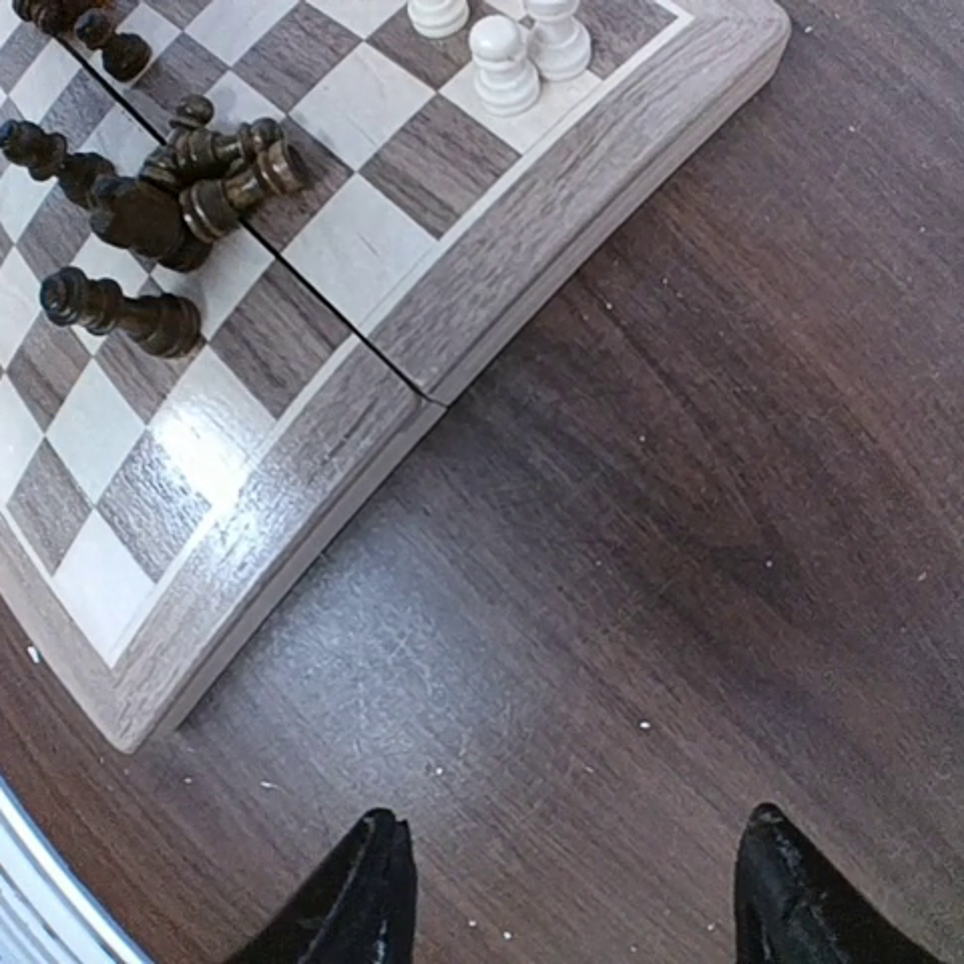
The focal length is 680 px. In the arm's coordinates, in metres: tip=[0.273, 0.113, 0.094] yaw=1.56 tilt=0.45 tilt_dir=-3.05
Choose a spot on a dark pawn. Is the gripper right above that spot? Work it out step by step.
Dark pawn: at (163, 322)
Going straight down, the gripper lands at: (586, 689)
Error right in the image ≈ -0.100 m
Error up in the image ≈ 0.097 m
Image right, in the arm's axes = (cos(yaw), sin(yaw)) = (cos(1.56), sin(1.56)) = (0.011, 1.000)
Image up, in the arm's axes = (-sin(yaw), cos(yaw)) = (-1.000, 0.011)
Move = error right · image right + error up · image up = -0.100 · (0.011, 1.000) + 0.097 · (-1.000, 0.011) = (-0.098, -0.099) m
Goal = tip + move = (0.273, 0.113) + (-0.098, -0.099) = (0.175, 0.014) m
Length of the move = √((-0.098)² + (-0.099)²) = 0.139 m
Lined up (within 0.02 m)? 0.139 ≥ 0.02, so no
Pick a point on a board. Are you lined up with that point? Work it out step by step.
Board: at (141, 501)
Going straight down, the gripper lands at: (586, 689)
Error right in the image ≈ -0.118 m
Error up in the image ≈ 0.053 m
Image right, in the arm's axes = (cos(yaw), sin(yaw)) = (cos(1.56), sin(1.56)) = (0.011, 1.000)
Image up, in the arm's axes = (-sin(yaw), cos(yaw)) = (-1.000, 0.011)
Move = error right · image right + error up · image up = -0.118 · (0.011, 1.000) + 0.053 · (-1.000, 0.011) = (-0.054, -0.117) m
Goal = tip + move = (0.273, 0.113) + (-0.054, -0.117) = (0.219, -0.004) m
Length of the move = √((-0.054)² + (-0.117)²) = 0.129 m
Lined up (within 0.02 m)? 0.129 ≥ 0.02, so no
